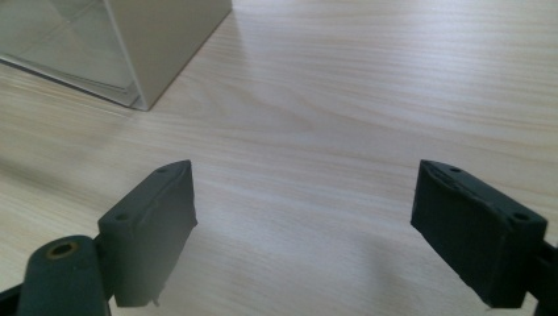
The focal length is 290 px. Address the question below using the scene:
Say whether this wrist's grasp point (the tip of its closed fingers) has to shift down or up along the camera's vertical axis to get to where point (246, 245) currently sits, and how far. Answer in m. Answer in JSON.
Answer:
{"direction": "down", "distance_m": 0.034}

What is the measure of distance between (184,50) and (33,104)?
113mm

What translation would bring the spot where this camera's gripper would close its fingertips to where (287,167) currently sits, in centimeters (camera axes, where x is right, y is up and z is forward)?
(-0.4, 0.1, 4.2)

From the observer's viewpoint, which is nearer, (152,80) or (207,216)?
(207,216)

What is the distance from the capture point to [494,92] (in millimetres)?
172

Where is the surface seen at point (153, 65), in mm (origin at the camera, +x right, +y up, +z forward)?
(-79, 59, 180)

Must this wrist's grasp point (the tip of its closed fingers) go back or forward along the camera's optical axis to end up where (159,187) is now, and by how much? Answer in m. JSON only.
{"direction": "back", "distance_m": 0.035}

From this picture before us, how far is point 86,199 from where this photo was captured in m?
0.154

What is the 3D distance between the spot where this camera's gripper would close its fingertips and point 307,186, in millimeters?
37

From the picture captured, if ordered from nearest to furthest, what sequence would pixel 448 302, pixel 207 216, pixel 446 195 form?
1. pixel 446 195
2. pixel 448 302
3. pixel 207 216

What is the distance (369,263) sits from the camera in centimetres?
12.4

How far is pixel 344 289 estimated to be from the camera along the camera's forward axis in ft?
0.392

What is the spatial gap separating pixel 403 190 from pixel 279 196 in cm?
6.2

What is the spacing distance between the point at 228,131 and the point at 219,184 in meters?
0.037

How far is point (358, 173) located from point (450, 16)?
0.162m

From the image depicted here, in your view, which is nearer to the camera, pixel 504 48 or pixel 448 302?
pixel 448 302

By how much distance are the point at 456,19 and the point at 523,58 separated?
5.6cm

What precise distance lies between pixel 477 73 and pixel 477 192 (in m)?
0.147

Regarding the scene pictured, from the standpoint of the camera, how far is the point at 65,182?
162 mm

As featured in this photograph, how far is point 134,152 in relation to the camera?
0.170 m

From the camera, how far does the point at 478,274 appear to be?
7.2 cm

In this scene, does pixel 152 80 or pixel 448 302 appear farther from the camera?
pixel 152 80

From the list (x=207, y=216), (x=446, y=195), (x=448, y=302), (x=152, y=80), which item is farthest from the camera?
(x=152, y=80)

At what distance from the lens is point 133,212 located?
65 millimetres

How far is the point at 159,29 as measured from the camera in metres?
0.178

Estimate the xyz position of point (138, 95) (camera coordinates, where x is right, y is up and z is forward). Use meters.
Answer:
(-0.094, 0.042, 0.191)

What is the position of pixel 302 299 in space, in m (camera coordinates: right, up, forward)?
(0.010, -0.059, 0.119)
